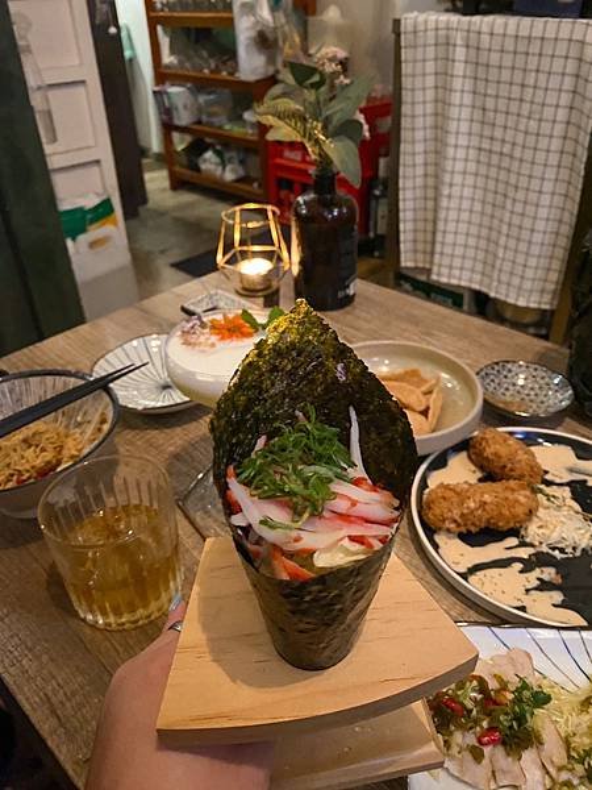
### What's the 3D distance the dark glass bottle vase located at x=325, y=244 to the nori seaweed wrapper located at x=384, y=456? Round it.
52 cm

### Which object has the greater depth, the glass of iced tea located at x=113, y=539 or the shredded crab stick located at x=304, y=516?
the glass of iced tea

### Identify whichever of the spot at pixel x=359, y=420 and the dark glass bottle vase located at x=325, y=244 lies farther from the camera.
the dark glass bottle vase located at x=325, y=244

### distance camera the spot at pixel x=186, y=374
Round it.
63 cm

